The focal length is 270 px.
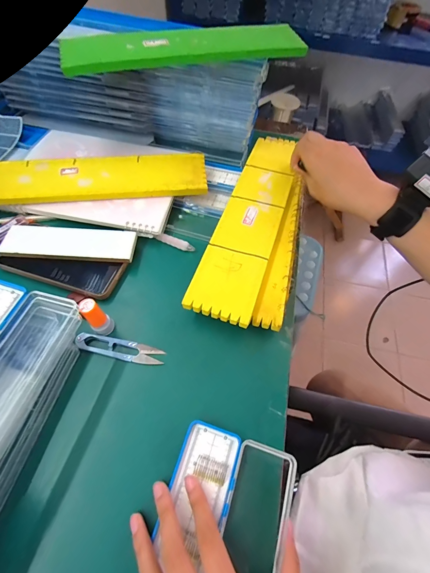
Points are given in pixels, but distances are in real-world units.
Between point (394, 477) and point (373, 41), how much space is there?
1.39 meters

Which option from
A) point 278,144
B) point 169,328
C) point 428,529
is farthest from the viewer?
point 278,144

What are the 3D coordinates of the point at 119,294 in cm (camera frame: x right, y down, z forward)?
(-12.7, 1.0, 36.0)

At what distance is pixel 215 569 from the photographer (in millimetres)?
201

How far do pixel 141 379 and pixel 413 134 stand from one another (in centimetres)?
177.8

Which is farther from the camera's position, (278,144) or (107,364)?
(278,144)

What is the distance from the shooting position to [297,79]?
4.390ft

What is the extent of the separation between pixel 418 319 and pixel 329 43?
1140mm

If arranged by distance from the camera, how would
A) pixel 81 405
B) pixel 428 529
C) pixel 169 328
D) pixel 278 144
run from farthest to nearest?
pixel 278 144, pixel 169 328, pixel 81 405, pixel 428 529

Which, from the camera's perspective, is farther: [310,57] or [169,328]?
[310,57]

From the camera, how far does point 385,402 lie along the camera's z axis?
3.165 feet

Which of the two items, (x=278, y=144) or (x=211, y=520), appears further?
(x=278, y=144)

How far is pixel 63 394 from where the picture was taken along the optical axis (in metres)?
0.29

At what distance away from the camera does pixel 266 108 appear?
128.8 centimetres

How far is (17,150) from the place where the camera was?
0.48 metres

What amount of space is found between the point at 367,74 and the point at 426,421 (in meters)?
1.70

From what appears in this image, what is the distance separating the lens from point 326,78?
1533mm

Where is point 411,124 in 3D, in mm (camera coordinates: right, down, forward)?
(1004, -828, 1386)

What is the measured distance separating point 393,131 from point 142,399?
5.373ft

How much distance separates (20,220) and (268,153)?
401 mm

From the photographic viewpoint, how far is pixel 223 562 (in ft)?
0.67

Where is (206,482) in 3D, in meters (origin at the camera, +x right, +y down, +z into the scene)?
(-0.008, 0.183, 0.254)

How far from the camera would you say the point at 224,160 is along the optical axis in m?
0.48
